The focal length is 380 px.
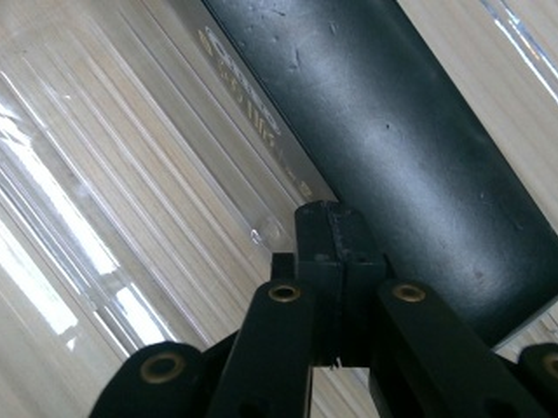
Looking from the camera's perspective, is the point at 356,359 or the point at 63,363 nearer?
the point at 356,359

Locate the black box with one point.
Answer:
[394, 131]

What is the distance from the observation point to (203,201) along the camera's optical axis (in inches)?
6.30

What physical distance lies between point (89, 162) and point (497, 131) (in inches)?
7.14

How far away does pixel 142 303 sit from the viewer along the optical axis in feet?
0.51

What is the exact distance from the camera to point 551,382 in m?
0.05

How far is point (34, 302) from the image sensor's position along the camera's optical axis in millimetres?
153

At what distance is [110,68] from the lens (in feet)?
0.53

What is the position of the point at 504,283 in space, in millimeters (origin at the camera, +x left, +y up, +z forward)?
(-55, -18, 91)

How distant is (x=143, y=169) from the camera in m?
0.16

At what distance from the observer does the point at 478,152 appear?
0.342 feet

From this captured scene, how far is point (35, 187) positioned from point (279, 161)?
0.326ft

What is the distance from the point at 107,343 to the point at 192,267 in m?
0.04

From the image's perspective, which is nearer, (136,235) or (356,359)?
(356,359)

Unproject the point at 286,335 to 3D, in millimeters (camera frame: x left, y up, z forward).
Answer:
(-1, -20, 61)

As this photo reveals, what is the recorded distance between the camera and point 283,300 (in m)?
0.07

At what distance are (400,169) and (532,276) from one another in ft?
0.19

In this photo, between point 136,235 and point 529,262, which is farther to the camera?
point 136,235
